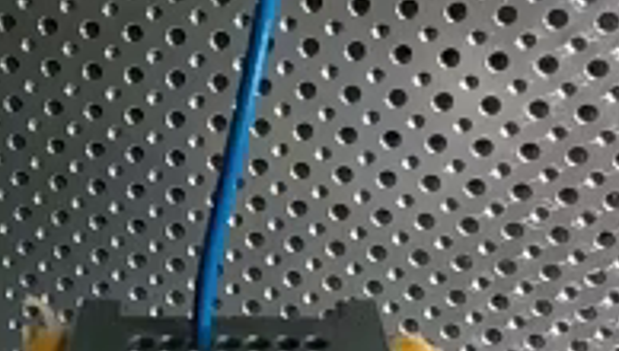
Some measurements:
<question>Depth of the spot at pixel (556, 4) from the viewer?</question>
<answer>approximately 41.0 cm</answer>
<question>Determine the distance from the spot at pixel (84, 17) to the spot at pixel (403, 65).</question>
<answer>approximately 14.4 cm</answer>
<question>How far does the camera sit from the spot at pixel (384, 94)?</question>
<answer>approximately 43.4 cm</answer>
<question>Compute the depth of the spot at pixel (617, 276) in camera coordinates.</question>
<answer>approximately 46.2 cm</answer>
